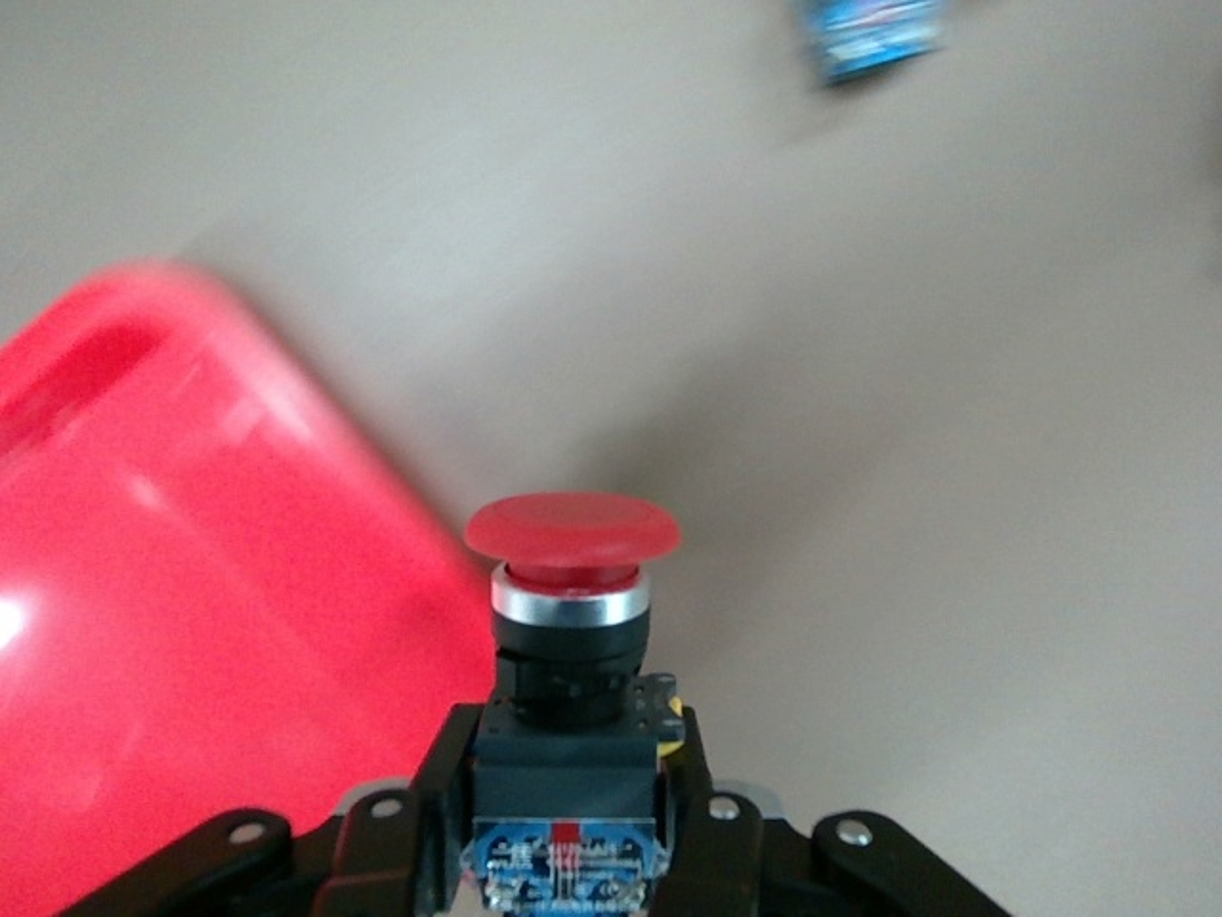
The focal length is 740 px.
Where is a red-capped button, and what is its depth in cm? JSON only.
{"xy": [569, 539], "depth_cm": 12.8}
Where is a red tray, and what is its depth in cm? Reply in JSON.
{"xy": [243, 621], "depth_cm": 30.5}
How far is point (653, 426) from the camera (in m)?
0.305
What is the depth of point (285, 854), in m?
0.109
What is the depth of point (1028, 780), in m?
0.364
